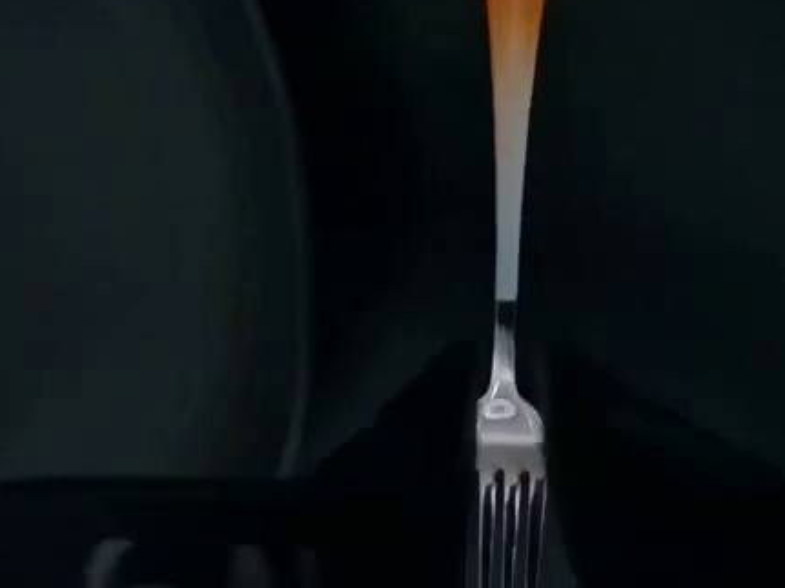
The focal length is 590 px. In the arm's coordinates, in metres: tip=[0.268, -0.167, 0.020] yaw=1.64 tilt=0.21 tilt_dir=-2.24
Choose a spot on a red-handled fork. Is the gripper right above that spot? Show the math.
Red-handled fork: at (512, 206)
Going straight down, the gripper lands at: (529, 323)
Offset right in the image ≈ -0.004 m
Offset up in the image ≈ 0.027 m
Image right, in the arm's axes = (cos(yaw), sin(yaw)) = (cos(1.64), sin(1.64)) = (-0.069, 0.998)
Image up, in the arm's axes = (-sin(yaw), cos(yaw)) = (-0.998, -0.069)
Move = offset right · image right + offset up · image up = -0.004 · (-0.069, 0.998) + 0.027 · (-0.998, -0.069) = (-0.027, -0.006) m
New position = tip + move = (0.268, -0.167) + (-0.027, -0.006) = (0.241, -0.173) m
Distance to move = √((-0.027)² + (-0.006)²) = 0.028 m
Lined up (within 0.02 m)? 0.028 ≥ 0.02, so no
